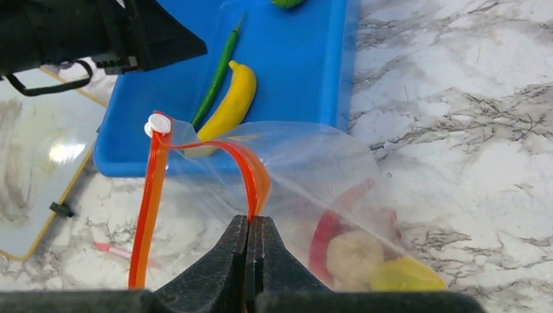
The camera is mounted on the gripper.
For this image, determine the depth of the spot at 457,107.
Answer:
41.2 centimeters
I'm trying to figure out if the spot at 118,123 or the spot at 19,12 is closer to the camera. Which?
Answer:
the spot at 19,12
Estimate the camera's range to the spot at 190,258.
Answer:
49.4 centimeters
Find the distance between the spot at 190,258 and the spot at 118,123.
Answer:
19.5 centimeters
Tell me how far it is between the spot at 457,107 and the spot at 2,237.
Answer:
69.5 centimeters
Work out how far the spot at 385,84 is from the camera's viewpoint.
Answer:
46.3 centimeters
